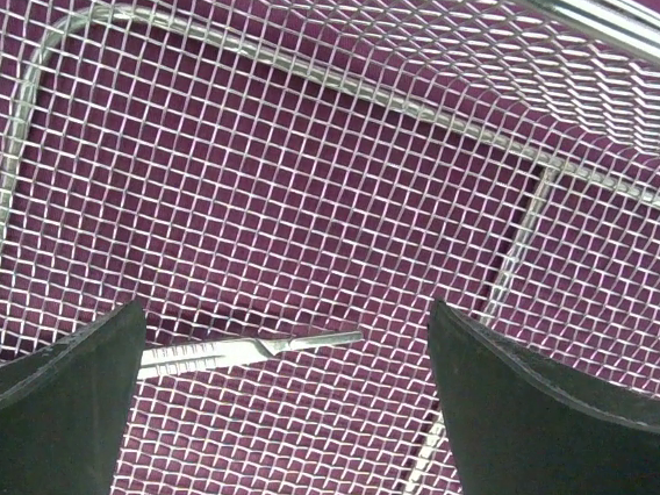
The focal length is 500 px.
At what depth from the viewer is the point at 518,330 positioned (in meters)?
0.177

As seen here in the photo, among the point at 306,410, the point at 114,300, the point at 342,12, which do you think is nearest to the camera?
the point at 342,12

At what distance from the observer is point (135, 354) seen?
13.6 centimetres

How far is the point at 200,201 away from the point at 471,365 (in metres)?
0.087

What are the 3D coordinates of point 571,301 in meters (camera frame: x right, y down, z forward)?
(0.083, 0.019, 0.179)

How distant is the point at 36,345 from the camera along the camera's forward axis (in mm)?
148

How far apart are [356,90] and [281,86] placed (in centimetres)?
2.2

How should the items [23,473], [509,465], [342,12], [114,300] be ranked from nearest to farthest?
[23,473]
[509,465]
[342,12]
[114,300]

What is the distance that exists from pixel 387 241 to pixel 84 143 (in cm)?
9.5

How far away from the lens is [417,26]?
122 mm

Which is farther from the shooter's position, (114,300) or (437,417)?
(437,417)

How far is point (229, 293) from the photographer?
0.156 m

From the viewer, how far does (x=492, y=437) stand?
0.344 ft

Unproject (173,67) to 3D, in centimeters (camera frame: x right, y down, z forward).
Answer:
(-4.4, -5.0, 13.7)

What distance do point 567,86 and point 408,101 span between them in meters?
0.042

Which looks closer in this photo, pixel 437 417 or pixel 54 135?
pixel 54 135

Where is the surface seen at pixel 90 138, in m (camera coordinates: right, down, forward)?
(-0.068, -0.031, 0.138)

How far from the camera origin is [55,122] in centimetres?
13.5

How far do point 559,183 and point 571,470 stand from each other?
113mm

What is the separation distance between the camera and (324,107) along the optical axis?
0.486 ft

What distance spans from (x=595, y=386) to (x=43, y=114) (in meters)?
0.147

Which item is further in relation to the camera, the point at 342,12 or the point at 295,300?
the point at 295,300

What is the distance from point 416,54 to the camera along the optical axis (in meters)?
0.140
